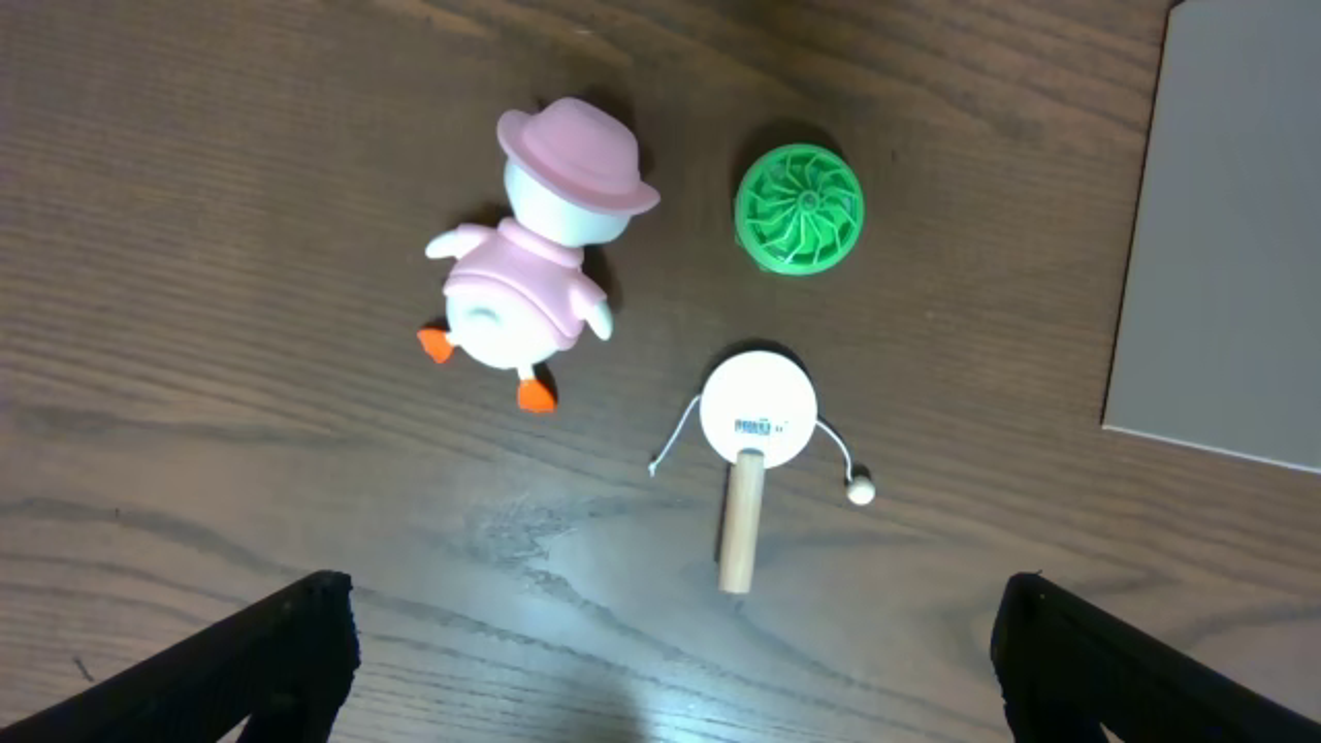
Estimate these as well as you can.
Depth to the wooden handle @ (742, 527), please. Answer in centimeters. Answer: 28 cm
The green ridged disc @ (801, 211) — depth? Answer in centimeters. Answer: 26 cm
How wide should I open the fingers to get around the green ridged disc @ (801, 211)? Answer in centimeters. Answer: 5 cm
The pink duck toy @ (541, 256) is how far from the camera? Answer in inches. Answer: 10 in
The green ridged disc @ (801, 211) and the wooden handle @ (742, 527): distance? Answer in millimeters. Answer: 131 mm
